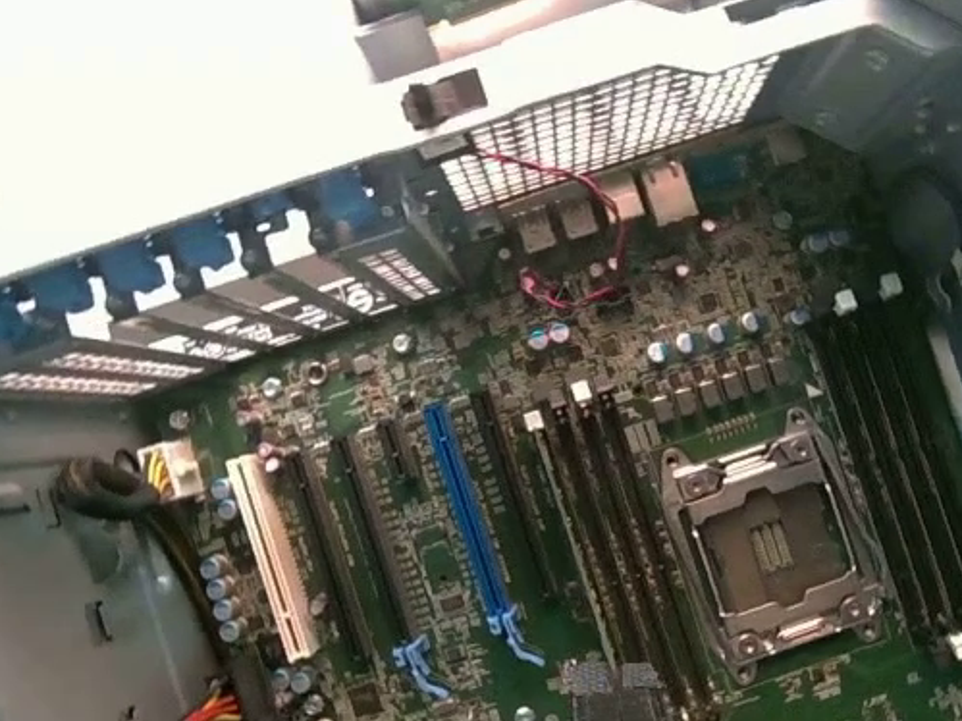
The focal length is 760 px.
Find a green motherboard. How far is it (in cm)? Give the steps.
Position in the image: (560, 419)
Endpoints: (277, 687), (959, 449)
Size in pixels = √((959 − 277)² + (687 − 449)²) = 722 px
Physical size ≈ 30.4 cm
Distance = focal length × physical size ÷ size in pixels = 760 × 30.4 ÷ 722 = 32.0 cm
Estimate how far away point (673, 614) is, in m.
0.317
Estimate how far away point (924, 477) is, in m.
0.318
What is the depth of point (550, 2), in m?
0.344
